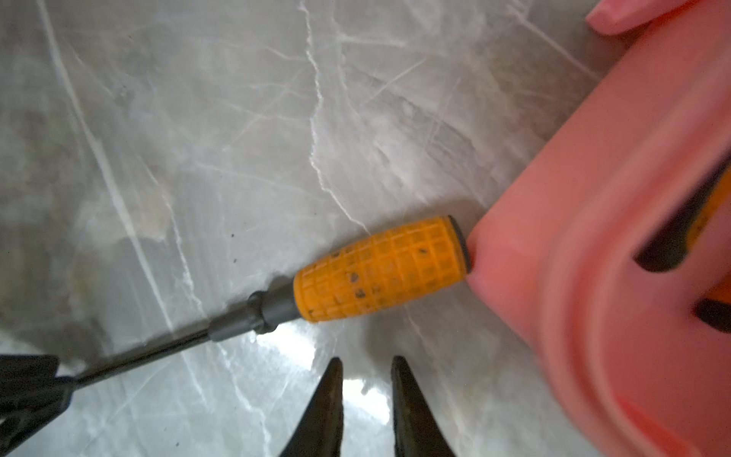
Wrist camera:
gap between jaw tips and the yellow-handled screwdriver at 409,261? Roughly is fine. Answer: 4 centimeters.
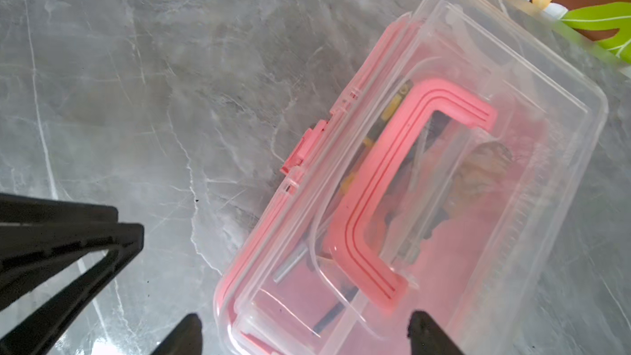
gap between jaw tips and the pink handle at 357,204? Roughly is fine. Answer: 8 centimeters.
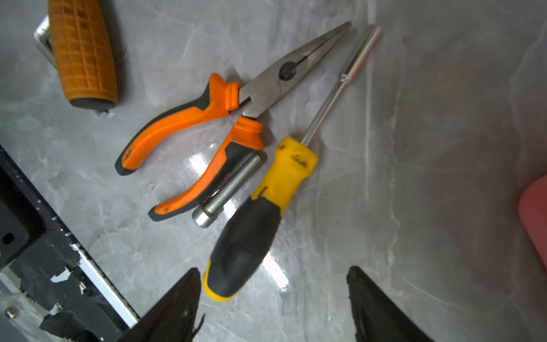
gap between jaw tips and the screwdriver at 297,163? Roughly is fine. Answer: 6 centimeters.
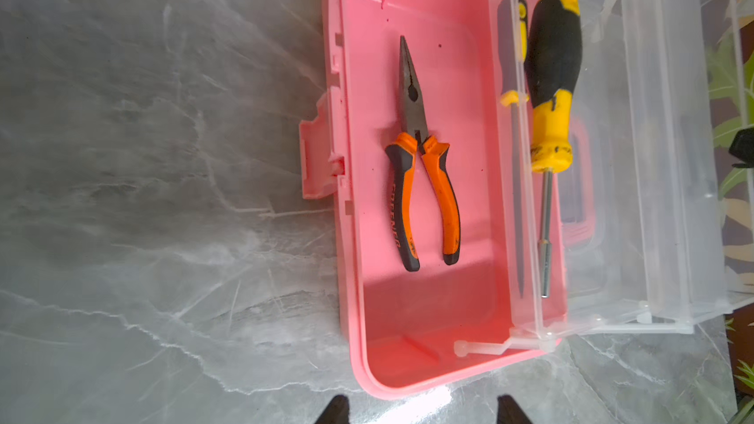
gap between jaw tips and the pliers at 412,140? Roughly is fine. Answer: 18 centimeters.
